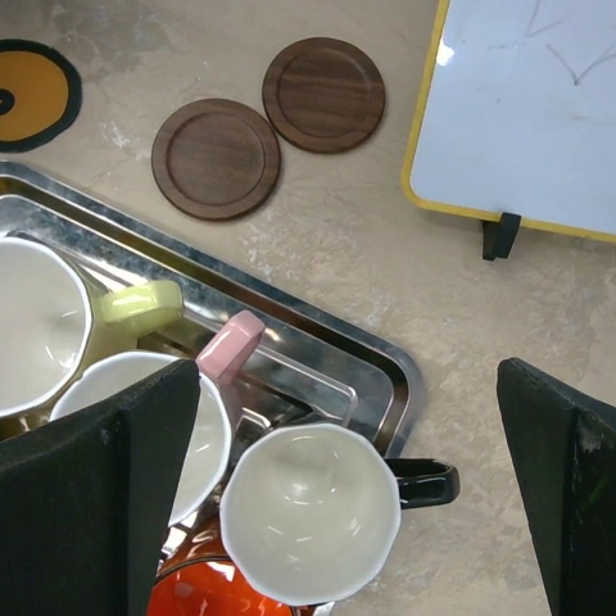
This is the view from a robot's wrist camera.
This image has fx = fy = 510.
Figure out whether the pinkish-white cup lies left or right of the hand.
left
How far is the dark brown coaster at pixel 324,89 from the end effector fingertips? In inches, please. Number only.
11.3
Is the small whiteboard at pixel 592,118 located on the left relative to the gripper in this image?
No.
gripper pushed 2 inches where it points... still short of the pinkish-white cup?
Yes.
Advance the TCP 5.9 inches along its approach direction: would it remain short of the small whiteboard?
Yes.
